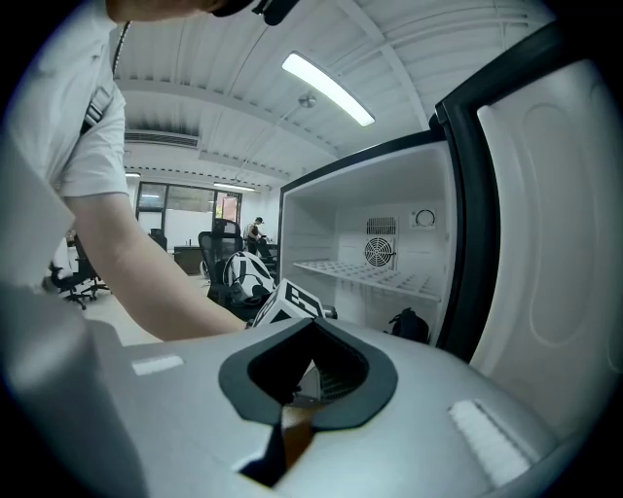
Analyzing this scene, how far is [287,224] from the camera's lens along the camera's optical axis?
1.332 ft

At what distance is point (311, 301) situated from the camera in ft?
0.561

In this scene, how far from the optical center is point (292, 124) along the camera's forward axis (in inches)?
78.89

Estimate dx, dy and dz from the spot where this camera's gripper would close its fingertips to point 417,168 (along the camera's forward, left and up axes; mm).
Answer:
(78, -166, 173)

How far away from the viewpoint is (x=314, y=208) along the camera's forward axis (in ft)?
1.515

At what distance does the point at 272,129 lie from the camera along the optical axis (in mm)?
2112

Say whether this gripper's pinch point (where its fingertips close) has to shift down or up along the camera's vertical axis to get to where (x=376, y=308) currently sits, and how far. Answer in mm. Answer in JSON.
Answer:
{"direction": "down", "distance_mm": 134}

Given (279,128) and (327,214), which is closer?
(327,214)

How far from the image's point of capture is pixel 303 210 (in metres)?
0.435

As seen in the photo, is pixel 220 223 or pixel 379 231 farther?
pixel 220 223

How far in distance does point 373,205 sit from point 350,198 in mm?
81

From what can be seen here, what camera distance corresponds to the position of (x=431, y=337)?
0.140 m

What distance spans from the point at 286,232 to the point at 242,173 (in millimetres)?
4367

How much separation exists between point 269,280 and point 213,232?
0.649 metres

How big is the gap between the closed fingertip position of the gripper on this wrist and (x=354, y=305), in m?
0.408

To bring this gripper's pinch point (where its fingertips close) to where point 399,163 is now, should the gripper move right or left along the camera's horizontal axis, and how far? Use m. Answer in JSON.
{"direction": "right", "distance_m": 0.134}

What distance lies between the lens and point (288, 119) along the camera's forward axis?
1885mm

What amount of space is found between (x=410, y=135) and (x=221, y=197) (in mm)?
5137

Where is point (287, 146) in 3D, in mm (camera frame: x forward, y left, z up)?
(2644, 544, 2049)

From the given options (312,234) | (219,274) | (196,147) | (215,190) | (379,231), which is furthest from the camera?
(215,190)

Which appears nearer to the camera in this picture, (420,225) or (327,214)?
(420,225)

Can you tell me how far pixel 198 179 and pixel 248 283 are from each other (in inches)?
175.65

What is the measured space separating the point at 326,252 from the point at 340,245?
0.179 ft

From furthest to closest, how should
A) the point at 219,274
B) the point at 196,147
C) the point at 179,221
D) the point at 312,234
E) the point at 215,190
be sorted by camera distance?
the point at 215,190
the point at 179,221
the point at 196,147
the point at 219,274
the point at 312,234

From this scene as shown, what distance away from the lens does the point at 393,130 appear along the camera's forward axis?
6.021 ft

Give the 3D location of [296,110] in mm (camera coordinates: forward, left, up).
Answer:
(1695, 262, 2005)

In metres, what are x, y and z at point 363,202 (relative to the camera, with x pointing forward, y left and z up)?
(0.403, -0.142, 0.126)
